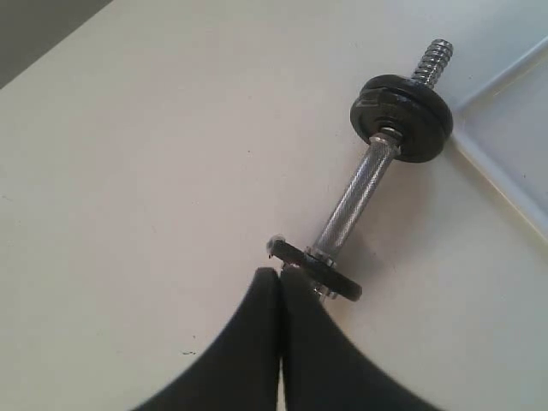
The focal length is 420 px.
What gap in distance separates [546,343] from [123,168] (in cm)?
47.4

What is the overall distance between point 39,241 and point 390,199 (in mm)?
419

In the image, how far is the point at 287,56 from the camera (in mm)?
513

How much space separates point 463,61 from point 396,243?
20.8 cm

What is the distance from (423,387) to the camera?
0.377m

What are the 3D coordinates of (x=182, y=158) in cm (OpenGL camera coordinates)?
(-10.8, 3.3, -50.7)

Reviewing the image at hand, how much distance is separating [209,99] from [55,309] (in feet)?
0.998

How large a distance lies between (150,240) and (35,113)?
266 millimetres

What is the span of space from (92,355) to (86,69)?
37.2cm

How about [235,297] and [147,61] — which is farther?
[147,61]

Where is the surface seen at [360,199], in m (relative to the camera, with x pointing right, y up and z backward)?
(0.079, -0.012, -0.376)

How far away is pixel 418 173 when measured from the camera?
0.432 meters

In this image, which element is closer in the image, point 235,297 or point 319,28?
point 235,297

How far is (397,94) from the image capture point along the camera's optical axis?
1.179 ft

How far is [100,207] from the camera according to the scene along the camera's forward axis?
514 millimetres

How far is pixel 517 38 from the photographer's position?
443 millimetres

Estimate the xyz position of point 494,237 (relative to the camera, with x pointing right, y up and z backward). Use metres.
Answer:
(0.207, -0.048, -0.397)

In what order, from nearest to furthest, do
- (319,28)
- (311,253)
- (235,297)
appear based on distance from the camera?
(311,253), (235,297), (319,28)

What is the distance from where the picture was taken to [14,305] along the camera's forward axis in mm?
504

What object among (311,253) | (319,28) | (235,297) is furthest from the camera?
(319,28)

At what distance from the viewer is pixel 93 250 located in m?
0.498

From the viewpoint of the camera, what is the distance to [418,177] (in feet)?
1.414
